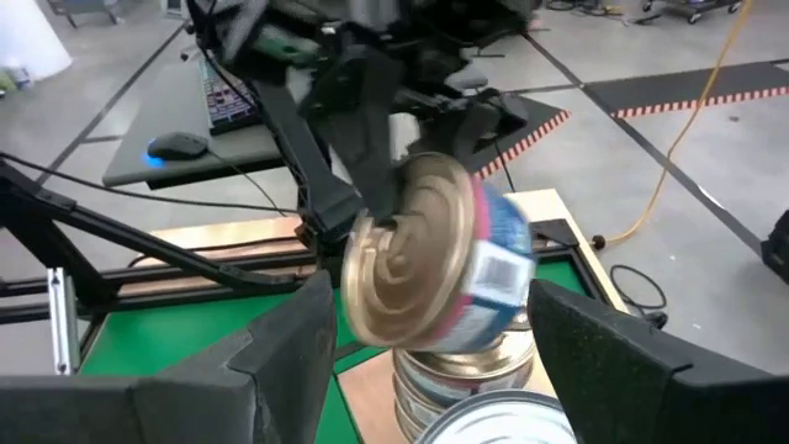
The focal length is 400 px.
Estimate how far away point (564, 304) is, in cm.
8.6
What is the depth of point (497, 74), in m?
2.941
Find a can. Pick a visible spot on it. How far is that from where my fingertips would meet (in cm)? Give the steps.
Where the fingertips would meet: pixel (437, 291), depth ≈ 10.9 cm
Can: pixel (439, 269), depth ≈ 15.7 cm
Ahead = object depth − fingertip depth = 15.7 − 10.9 = 4.8 cm
Right of the fingertips ≈ 0.6 cm
Down from the fingertips ≈ -0.1 cm
Total distance = √(ahead² + right² + down²) = √(4.8² + 0.6² + (-0.1)²) = 4.8 cm
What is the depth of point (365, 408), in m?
0.334
